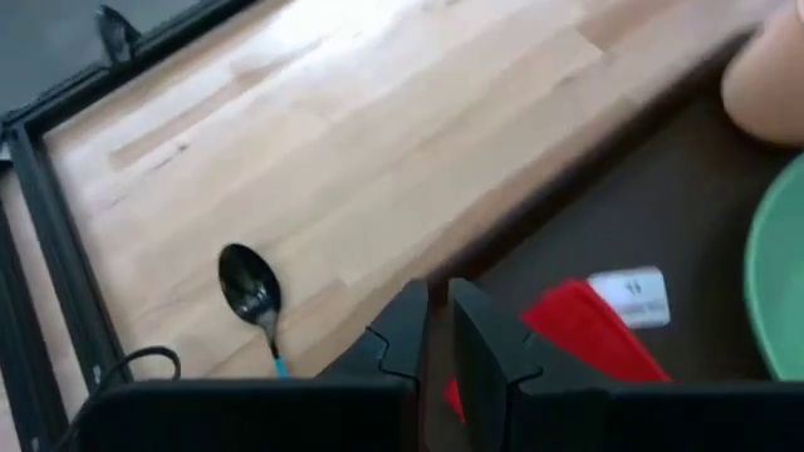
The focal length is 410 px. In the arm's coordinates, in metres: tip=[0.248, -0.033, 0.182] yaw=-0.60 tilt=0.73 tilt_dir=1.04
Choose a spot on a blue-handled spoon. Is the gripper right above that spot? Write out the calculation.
Blue-handled spoon: pixel (249, 284)
Where the gripper would land: (438, 357)
Error right in the image ≈ -0.138 m
Error up in the image ≈ 0.052 m
Image right, in the arm's axes = (cos(yaw), sin(yaw)) = (cos(-0.60), sin(-0.60)) = (0.825, -0.565)
Image up, in the arm's axes = (-sin(yaw), cos(yaw)) = (0.565, 0.825)
Move = error right × image right + error up × image up = -0.138 × (0.825, -0.565) + 0.052 × (0.565, 0.825) = (-0.084, 0.121) m
Goal = tip + move = (0.248, -0.033) + (-0.084, 0.121) = (0.164, 0.088) m
Length of the move = √((-0.084)² + 0.121²) = 0.147 m
Lined up (within 0.02 m)? 0.147 ≥ 0.02, so no
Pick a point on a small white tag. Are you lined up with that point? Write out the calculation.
Small white tag: pixel (632, 290)
Where the gripper would land: (438, 357)
Error right in the image ≈ 0.136 m
Error up in the image ≈ 0.042 m
Image right, in the arm's axes = (cos(yaw), sin(yaw)) = (cos(-0.60), sin(-0.60)) = (0.825, -0.565)
Image up, in the arm's axes = (-sin(yaw), cos(yaw)) = (0.565, 0.825)
Move = error right × image right + error up × image up = 0.136 × (0.825, -0.565) + 0.042 × (0.565, 0.825) = (0.136, -0.042) m
Goal = tip + move = (0.248, -0.033) + (0.136, -0.042) = (0.384, -0.075) m
Length of the move = √(0.136² + (-0.042)²) = 0.142 m
Lined up (within 0.02 m)? 0.142 ≥ 0.02, so no
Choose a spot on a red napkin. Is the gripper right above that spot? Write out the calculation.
Red napkin: pixel (570, 315)
Where the gripper would land: (438, 357)
Error right in the image ≈ 0.088 m
Error up in the image ≈ 0.024 m
Image right, in the arm's axes = (cos(yaw), sin(yaw)) = (cos(-0.60), sin(-0.60)) = (0.825, -0.565)
Image up, in the arm's axes = (-sin(yaw), cos(yaw)) = (0.565, 0.825)
Move = error right × image right + error up × image up = 0.088 × (0.825, -0.565) + 0.024 × (0.565, 0.825) = (0.086, -0.030) m
Goal = tip + move = (0.248, -0.033) + (0.086, -0.030) = (0.334, -0.063) m
Length of the move = √(0.086² + (-0.030)²) = 0.091 m
Lined up (within 0.02 m)? 0.091 ≥ 0.02, so no
